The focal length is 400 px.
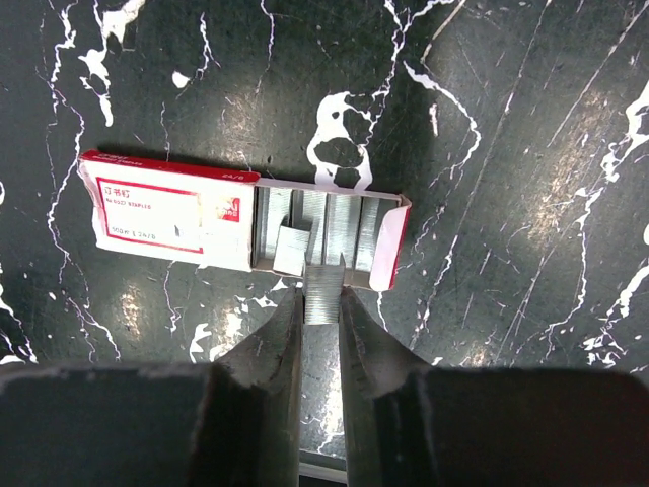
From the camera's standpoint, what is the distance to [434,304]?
0.176m

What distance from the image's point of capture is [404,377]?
70 millimetres

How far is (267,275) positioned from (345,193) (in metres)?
0.055

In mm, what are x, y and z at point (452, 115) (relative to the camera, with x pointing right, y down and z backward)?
(43, -46, -137)

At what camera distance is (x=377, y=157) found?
5.78 inches

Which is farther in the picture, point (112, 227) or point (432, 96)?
point (112, 227)

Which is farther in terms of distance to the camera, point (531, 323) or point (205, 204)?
point (531, 323)

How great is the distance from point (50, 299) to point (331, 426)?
163 mm

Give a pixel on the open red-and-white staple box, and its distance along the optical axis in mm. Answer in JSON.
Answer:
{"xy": [244, 218], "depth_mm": 152}

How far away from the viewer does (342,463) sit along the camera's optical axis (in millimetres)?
240

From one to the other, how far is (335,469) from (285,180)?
0.187m

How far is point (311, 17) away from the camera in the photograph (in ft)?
0.416

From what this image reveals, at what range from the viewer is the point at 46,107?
151mm

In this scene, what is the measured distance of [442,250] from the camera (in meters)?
0.162

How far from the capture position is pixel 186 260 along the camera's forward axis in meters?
0.165

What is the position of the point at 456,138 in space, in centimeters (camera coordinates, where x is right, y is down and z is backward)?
(4.5, -3.9, -14.0)

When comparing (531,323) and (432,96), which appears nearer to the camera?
(432,96)

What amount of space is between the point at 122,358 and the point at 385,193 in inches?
6.68
